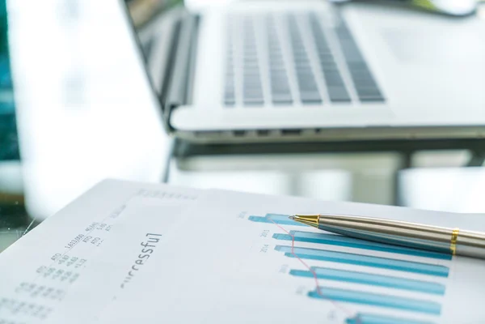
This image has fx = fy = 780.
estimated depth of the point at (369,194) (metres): 0.443
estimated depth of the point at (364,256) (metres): 0.364
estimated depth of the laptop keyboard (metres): 0.573
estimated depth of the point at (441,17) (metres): 0.682
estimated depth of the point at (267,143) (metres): 0.504
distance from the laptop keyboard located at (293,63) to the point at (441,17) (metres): 0.182
